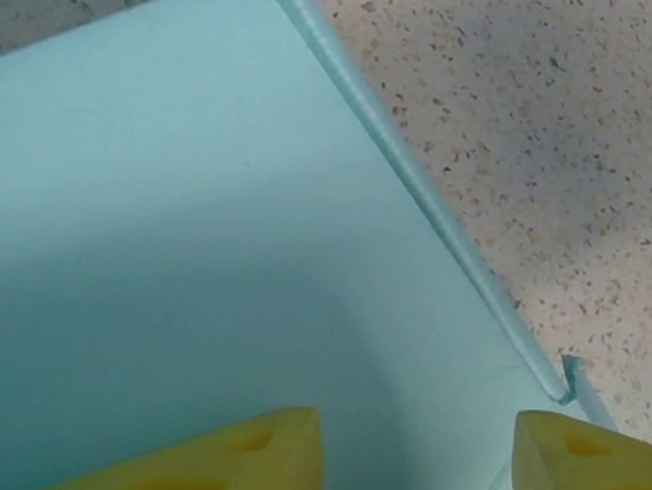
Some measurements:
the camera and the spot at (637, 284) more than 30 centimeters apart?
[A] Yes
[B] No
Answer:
[B] No
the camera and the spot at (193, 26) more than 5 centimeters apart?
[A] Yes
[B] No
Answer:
[A] Yes
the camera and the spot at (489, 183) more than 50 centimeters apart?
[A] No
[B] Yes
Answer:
[A] No
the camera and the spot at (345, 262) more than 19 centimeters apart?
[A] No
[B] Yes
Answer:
[A] No
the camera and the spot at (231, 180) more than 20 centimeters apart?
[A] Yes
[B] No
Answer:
[B] No
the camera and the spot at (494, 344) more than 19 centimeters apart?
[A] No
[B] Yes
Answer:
[A] No
